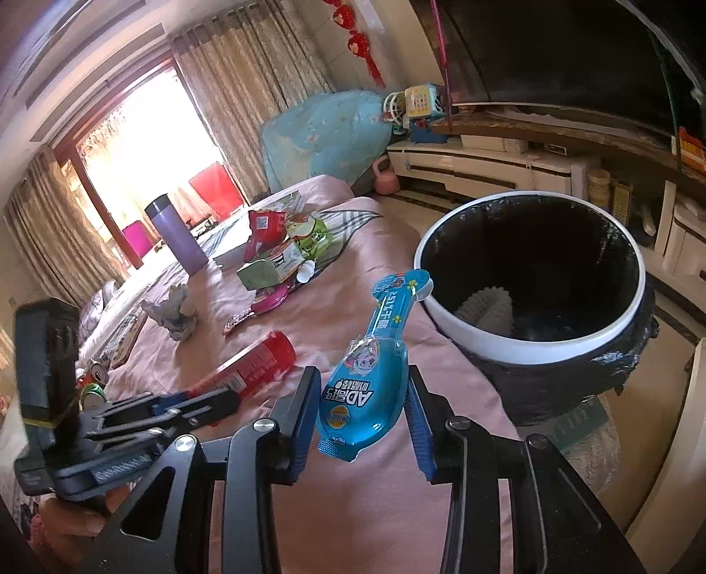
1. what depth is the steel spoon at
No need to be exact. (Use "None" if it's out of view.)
None
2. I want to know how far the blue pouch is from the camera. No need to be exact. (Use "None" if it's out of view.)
10 centimeters
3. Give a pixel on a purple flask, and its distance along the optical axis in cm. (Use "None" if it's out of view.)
177,234, 49 centimeters
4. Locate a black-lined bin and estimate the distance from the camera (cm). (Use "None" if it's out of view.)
521,349, 13 centimeters
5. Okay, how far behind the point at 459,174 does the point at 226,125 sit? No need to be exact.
64 centimeters
